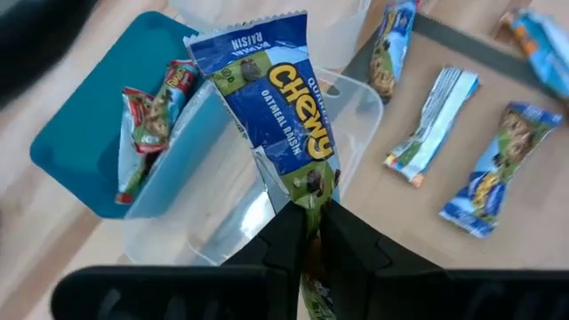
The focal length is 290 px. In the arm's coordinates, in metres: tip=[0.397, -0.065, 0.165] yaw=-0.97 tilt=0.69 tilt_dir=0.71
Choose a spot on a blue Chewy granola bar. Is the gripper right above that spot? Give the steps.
Blue Chewy granola bar: pixel (277, 124)
Going straight down, the gripper lands at: (314, 242)
Offset right in the image ≈ -0.011 m
Offset up in the image ≈ 0.026 m
Image right, in the arm's axes = (cos(yaw), sin(yaw)) = (cos(-0.97), sin(-0.97)) = (0.565, -0.825)
Image up, in the arm's axes = (-sin(yaw), cos(yaw)) = (0.825, 0.565)
Move = offset right × image right + offset up × image up = -0.011 × (0.565, -0.825) + 0.026 × (0.825, 0.565) = (0.015, 0.024) m
Goal = tip + move = (0.397, -0.065) + (0.015, 0.024) = (0.412, -0.041) m
Length of the move = √(0.015² + 0.024²) = 0.028 m
Lined up (within 0.02 m)? 0.028 ≥ 0.02, so no
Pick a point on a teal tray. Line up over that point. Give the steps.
Teal tray: pixel (84, 156)
Going straight down, the gripper lands at: (314, 242)
Offset right in the image ≈ -0.242 m
Offset up in the image ≈ 0.089 m
Image right, in the arm's axes = (cos(yaw), sin(yaw)) = (cos(-0.97), sin(-0.97)) = (0.565, -0.825)
Image up, in the arm's axes = (-sin(yaw), cos(yaw)) = (0.825, 0.565)
Move = offset right × image right + offset up × image up = -0.242 × (0.565, -0.825) + 0.089 × (0.825, 0.565) = (-0.063, 0.250) m
Goal = tip + move = (0.397, -0.065) + (-0.063, 0.250) = (0.334, 0.185) m
Length of the move = √((-0.063)² + 0.250²) = 0.258 m
Lined up before moving (within 0.02 m)? 0.258 ≥ 0.02, so no
